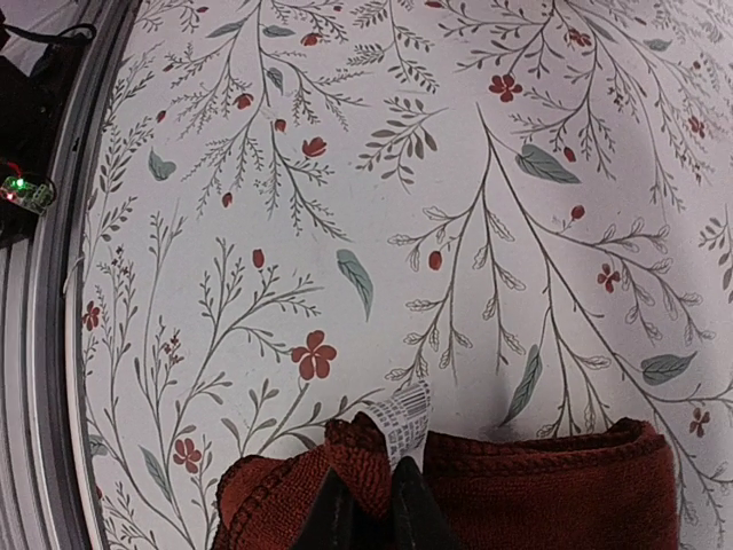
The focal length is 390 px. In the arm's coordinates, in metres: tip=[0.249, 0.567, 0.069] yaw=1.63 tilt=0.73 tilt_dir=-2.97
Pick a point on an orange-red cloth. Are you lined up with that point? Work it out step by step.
Orange-red cloth: pixel (584, 492)
Where the gripper would land, going straight down: (387, 442)
Offset right in the image ≈ 0.057 m
Offset up in the image ≈ -0.011 m
Image right, in the arm's axes = (cos(yaw), sin(yaw)) = (cos(1.63), sin(1.63)) = (-0.059, 0.998)
Image up, in the arm's axes = (-sin(yaw), cos(yaw)) = (-0.998, -0.059)
Move = offset right · image right + offset up · image up = 0.057 · (-0.059, 0.998) + (-0.011) · (-0.998, -0.059) = (0.008, 0.058) m
Target = tip + move = (0.249, 0.567) + (0.008, 0.058) = (0.257, 0.625) m
Distance to move = √(0.008² + 0.058²) = 0.059 m
Lined up (within 0.02 m)? 0.059 ≥ 0.02, so no
